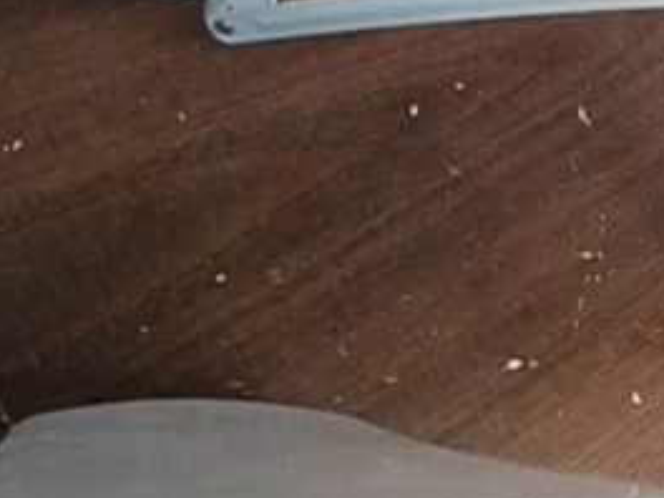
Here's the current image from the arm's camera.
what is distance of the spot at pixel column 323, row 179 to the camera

26.4 centimeters

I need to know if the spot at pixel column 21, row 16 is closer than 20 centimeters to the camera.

no

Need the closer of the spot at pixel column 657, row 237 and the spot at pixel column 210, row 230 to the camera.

the spot at pixel column 210, row 230

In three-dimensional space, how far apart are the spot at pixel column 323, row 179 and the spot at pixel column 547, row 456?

10.9 centimeters

